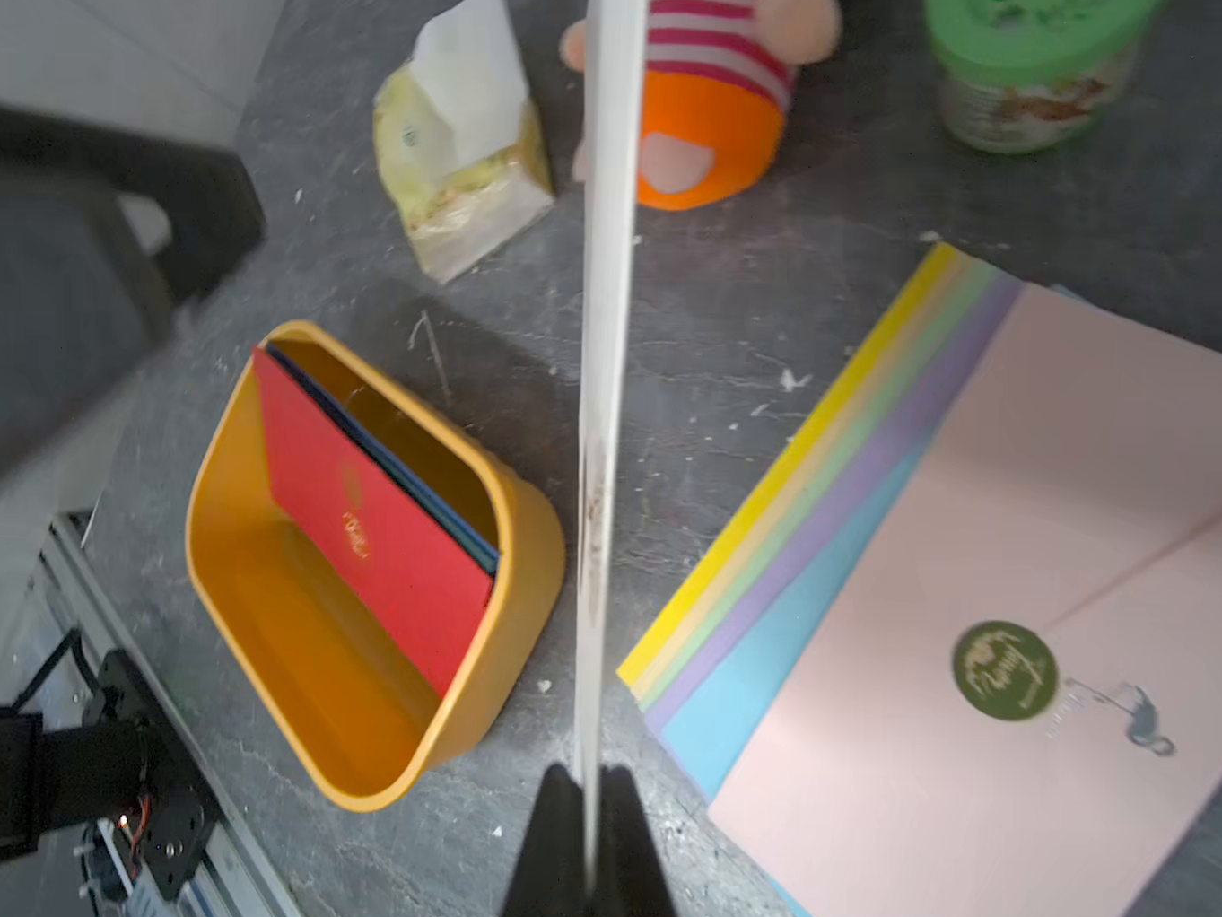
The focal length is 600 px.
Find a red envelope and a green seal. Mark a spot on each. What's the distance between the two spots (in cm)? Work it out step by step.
Red envelope: at (387, 546), depth ≈ 30.2 cm
Green seal: at (1002, 659), depth ≈ 21.1 cm
Offset across the image ≈ 24.9 cm
Depth offset = 30.2 − 21.1 = 9.1 cm
Distance = √(offset across the image² + depth offset²) = √(24.9² + 9.1²) = 26.5 cm
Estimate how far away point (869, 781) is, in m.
0.225
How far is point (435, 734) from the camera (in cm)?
24.7
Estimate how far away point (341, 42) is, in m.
0.498
